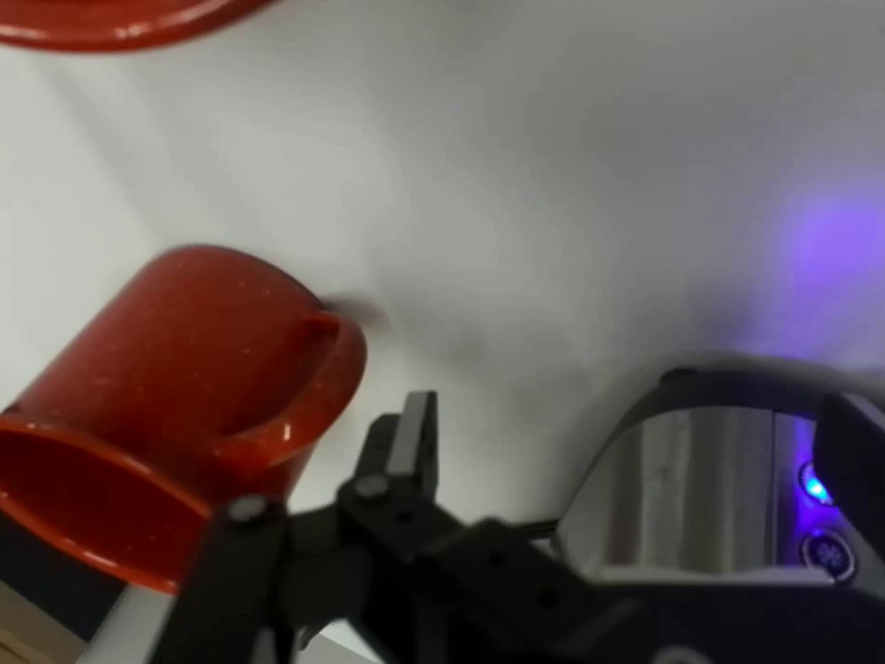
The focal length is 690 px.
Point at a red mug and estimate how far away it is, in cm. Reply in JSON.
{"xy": [168, 421], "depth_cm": 17.1}
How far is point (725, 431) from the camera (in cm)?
16.4
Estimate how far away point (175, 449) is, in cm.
16.9
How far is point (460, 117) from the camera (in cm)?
15.9
